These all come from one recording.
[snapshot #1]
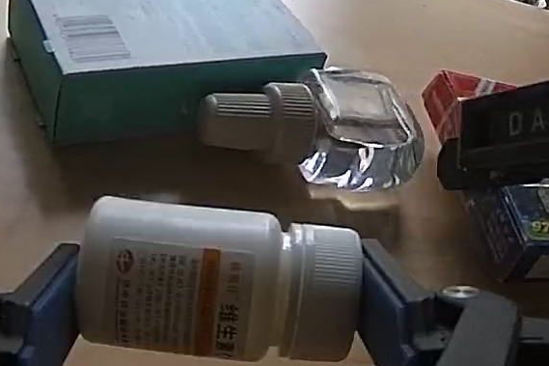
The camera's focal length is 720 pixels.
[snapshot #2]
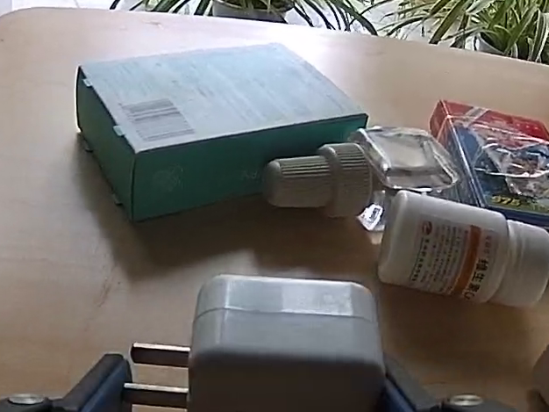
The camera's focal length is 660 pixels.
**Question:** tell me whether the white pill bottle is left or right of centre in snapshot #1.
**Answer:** left

